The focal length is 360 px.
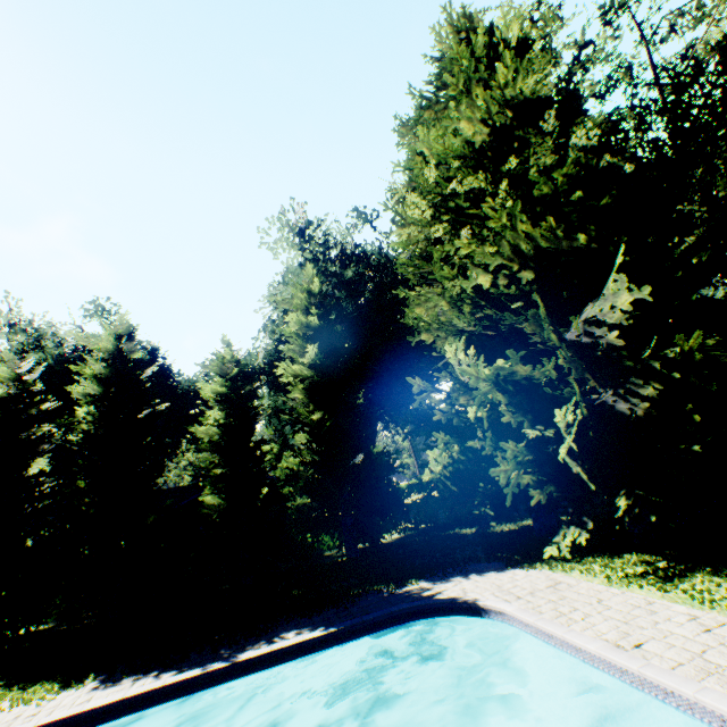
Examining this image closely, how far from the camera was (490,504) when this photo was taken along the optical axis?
13930 mm

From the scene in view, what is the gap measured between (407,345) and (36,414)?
2619 centimetres

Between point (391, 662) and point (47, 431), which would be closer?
point (391, 662)

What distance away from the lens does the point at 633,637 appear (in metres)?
6.87

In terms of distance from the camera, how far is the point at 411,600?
11023 mm

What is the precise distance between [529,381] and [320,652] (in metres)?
10.2

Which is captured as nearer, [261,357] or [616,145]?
[616,145]

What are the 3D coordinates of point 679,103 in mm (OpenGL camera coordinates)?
(11028, 9049, -12672)

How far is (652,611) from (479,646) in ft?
14.2

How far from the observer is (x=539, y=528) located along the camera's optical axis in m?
15.3

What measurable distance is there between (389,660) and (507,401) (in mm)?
8317

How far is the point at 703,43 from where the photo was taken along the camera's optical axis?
1092 cm

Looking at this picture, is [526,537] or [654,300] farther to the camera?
[526,537]

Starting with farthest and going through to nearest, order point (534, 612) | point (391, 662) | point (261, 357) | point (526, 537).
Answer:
1. point (261, 357)
2. point (526, 537)
3. point (391, 662)
4. point (534, 612)

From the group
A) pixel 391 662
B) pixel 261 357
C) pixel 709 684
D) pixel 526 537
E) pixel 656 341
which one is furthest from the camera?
pixel 261 357

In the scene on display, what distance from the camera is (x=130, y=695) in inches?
331

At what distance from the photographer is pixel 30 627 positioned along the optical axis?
16.2 metres

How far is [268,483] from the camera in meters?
26.3

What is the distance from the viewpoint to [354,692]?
9.57 meters

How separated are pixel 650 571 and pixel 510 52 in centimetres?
1862

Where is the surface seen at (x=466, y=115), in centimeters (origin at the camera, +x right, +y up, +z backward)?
(410, 989, -1448)

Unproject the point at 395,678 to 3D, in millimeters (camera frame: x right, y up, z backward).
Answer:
(883, -8597, -9914)

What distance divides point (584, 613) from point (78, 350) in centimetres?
4106
